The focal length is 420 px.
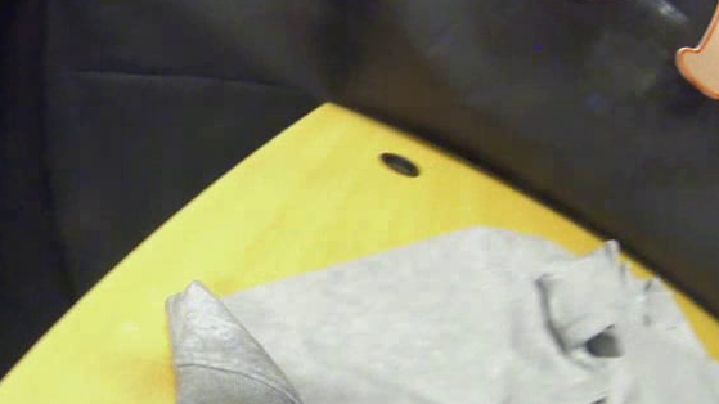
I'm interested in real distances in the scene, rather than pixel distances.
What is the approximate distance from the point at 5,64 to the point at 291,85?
0.37 metres

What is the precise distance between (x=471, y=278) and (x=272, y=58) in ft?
1.28

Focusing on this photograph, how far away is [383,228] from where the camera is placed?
35.0 cm

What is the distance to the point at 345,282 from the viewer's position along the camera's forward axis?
27.0 centimetres

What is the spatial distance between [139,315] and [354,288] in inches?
5.47

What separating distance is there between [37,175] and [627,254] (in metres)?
0.87

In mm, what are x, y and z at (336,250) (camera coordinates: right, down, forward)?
(-17, 40, 303)

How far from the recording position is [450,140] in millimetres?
554

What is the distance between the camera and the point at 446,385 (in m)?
0.22

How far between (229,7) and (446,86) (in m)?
0.29

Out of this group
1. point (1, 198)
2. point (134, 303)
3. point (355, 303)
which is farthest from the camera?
point (1, 198)

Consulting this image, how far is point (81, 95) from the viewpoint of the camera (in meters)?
0.42

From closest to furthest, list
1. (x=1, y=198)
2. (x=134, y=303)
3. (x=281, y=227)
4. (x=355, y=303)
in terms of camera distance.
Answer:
(x=134, y=303) < (x=355, y=303) < (x=281, y=227) < (x=1, y=198)

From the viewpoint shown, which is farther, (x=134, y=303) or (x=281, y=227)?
(x=281, y=227)

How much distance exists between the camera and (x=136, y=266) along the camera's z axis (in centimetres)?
22.4

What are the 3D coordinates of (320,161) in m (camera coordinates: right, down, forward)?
(-0.038, -0.048, 0.422)

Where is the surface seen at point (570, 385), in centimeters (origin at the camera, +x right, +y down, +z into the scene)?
(15.5, 13.4, 23.6)

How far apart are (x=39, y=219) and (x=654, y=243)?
0.92 m

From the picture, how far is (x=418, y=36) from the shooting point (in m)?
0.48

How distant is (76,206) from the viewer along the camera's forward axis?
50.9cm

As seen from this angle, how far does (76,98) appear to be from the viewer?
1.386 feet

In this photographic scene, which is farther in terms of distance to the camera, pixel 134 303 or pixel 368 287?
pixel 368 287

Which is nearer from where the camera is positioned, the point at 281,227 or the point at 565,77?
the point at 281,227
